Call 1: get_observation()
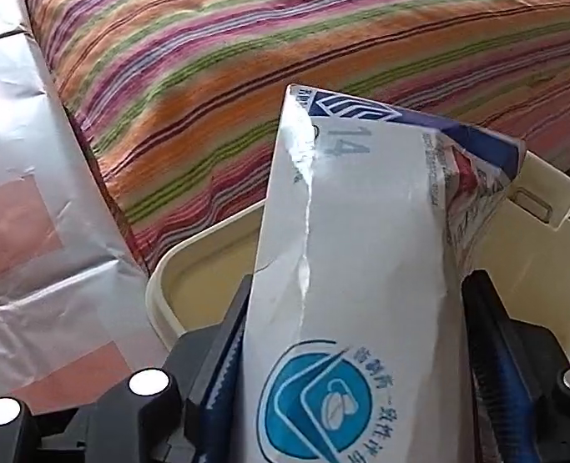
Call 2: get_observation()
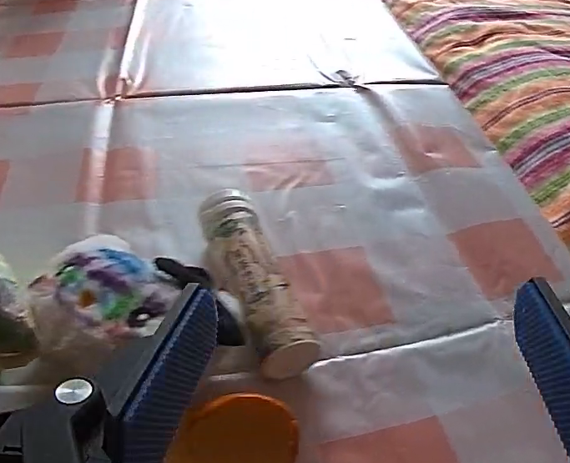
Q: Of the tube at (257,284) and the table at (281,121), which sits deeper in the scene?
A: The table
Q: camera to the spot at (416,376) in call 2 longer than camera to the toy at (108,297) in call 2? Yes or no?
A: Yes
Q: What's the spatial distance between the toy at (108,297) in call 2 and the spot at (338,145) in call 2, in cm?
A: 21.8cm
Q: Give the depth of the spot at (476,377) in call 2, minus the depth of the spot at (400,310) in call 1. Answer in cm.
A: 14.2cm
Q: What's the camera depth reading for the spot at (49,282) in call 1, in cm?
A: 20.7cm
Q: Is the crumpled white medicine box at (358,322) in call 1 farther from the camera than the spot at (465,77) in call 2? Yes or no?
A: No
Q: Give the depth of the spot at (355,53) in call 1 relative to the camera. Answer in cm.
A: 37.9cm
